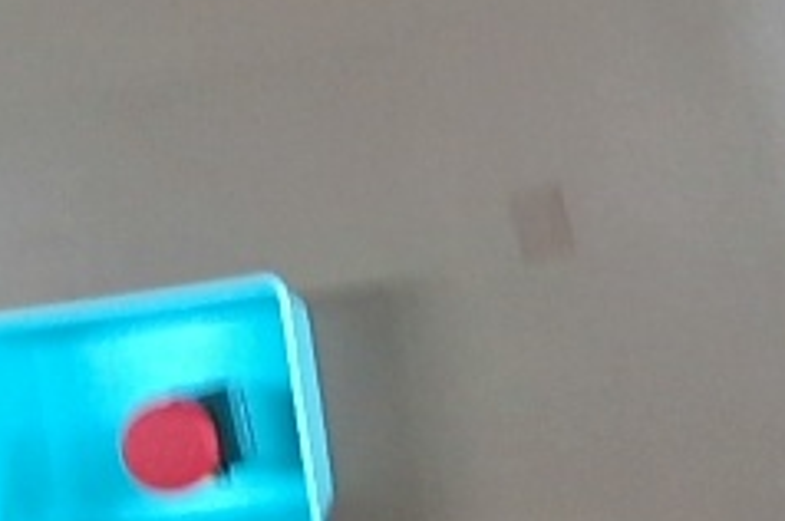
is the red button thinner than 20 mm across
True or false?
=> False.
How far into the scene is the red button, counting from the camera?
=> Close to 515 mm.
